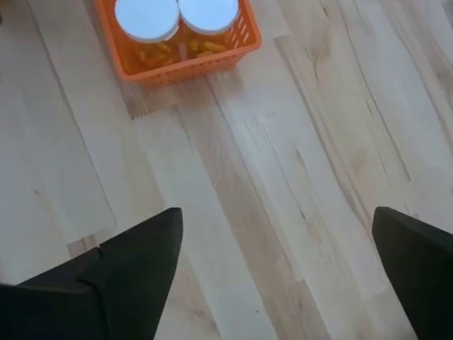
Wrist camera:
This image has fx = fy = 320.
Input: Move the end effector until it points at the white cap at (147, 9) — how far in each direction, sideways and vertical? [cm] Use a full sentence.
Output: The lateral and vertical move bringing the gripper in line with the white cap at (147, 9) is 8.4 centimeters to the left and 8.0 centimeters up.
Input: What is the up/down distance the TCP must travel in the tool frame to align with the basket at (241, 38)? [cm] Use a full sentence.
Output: The up/down move of the end effector in its own frame that lines it up with the basket is 6.0 centimeters up.
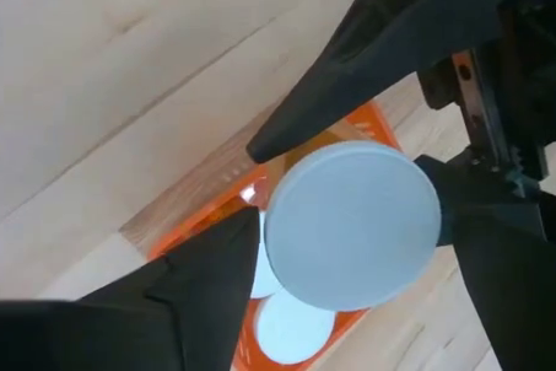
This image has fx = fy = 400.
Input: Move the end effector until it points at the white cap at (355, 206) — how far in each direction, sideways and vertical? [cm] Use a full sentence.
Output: The lateral and vertical move bringing the gripper in line with the white cap at (355, 206) is 0.2 centimeters to the left and 0.8 centimeters up.
